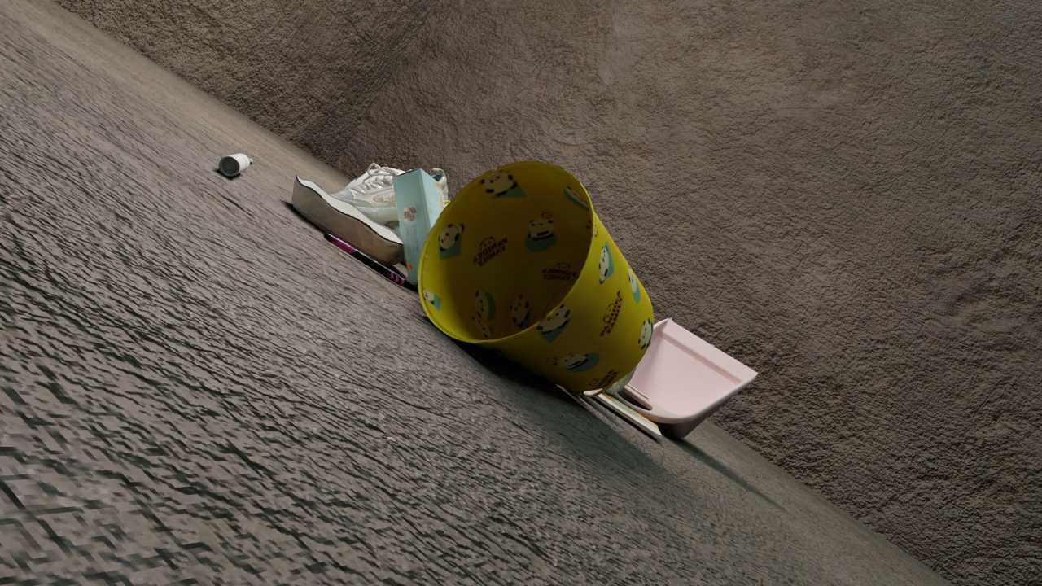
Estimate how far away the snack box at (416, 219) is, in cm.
110.6
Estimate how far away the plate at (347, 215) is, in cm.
113.0
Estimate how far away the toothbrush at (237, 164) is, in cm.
105.8
